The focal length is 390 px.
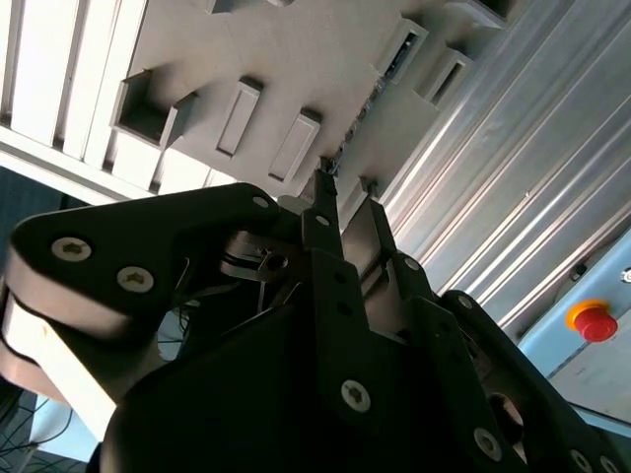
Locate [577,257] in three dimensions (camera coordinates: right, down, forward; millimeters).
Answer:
(238, 22, 350)

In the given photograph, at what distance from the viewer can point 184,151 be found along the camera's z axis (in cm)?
30.2

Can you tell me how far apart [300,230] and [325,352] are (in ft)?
0.169

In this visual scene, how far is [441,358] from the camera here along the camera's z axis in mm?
85

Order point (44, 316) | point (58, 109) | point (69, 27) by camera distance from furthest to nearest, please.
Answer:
1. point (58, 109)
2. point (69, 27)
3. point (44, 316)

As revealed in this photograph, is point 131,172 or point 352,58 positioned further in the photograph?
point 131,172

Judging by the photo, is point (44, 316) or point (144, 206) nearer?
point (44, 316)

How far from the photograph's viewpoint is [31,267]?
0.066m

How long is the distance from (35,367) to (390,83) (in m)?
0.258

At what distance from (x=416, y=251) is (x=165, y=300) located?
30.6 centimetres

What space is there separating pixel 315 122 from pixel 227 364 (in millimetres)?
232

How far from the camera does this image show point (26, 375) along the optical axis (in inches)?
3.20

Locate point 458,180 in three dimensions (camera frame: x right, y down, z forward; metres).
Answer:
(0.117, -0.043, 0.315)

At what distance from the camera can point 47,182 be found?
325 millimetres

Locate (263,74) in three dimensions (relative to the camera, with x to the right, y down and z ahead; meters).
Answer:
(-0.035, -0.110, 0.270)

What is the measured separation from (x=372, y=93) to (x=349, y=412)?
0.813 ft

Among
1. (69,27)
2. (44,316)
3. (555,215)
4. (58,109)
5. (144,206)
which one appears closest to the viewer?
(44,316)

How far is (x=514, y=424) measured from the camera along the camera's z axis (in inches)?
3.89

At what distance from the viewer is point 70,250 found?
0.073 metres

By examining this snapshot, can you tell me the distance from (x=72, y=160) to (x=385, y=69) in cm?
25.5

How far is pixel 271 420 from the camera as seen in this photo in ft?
0.206

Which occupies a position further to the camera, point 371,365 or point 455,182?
point 455,182

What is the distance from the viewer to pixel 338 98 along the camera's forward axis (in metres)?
0.277
